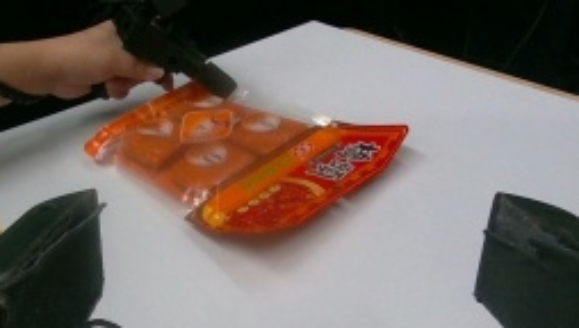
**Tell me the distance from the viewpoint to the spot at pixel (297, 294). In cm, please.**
31.7 centimeters

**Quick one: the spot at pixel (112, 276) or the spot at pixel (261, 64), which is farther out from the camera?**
the spot at pixel (261, 64)

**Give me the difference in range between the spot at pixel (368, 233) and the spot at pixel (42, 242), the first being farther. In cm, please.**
29.0 centimeters

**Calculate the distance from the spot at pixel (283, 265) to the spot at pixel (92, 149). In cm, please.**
25.5 centimeters

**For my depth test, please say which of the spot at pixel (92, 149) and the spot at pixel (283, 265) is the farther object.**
the spot at pixel (92, 149)

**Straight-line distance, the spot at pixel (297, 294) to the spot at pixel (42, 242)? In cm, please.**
25.9 centimeters

